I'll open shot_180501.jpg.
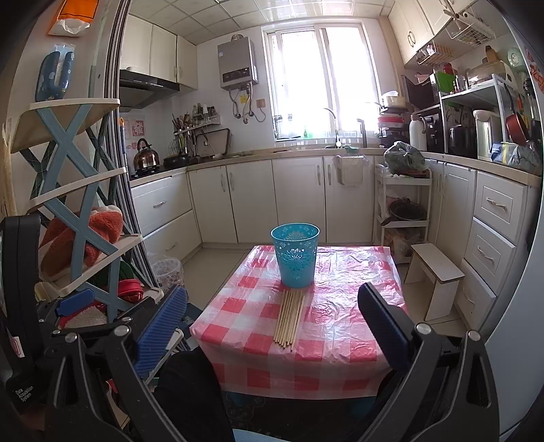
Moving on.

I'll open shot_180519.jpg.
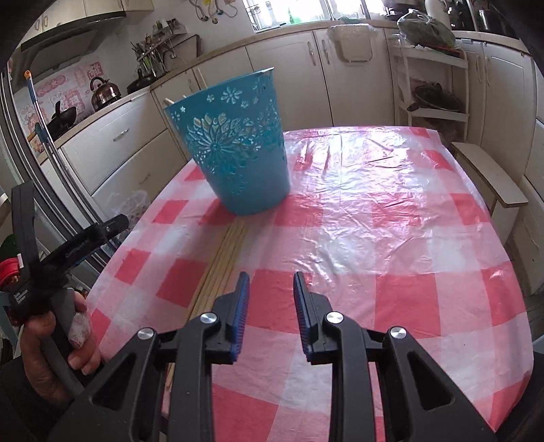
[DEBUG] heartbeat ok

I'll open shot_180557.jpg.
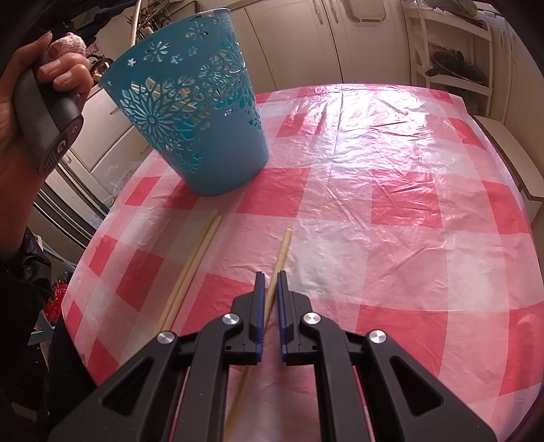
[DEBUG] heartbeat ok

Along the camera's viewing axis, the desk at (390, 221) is 4.9 inches out.
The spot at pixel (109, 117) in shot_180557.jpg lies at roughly 30.1 inches from the camera.
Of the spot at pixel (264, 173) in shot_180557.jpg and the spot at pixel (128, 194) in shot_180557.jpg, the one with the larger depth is the spot at pixel (128, 194) in shot_180557.jpg.
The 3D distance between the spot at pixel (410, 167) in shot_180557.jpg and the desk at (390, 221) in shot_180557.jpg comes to 2.5 inches.
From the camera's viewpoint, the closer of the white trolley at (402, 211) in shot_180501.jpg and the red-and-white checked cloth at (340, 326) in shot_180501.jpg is the red-and-white checked cloth.
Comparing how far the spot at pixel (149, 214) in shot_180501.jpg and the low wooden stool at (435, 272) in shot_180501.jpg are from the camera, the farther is the spot at pixel (149, 214) in shot_180501.jpg.
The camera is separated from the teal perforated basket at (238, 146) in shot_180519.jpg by 7.4 inches.
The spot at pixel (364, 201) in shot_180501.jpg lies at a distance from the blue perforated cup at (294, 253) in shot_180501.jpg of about 42.3 inches.
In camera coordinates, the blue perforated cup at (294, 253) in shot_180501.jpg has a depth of 20.7 inches.
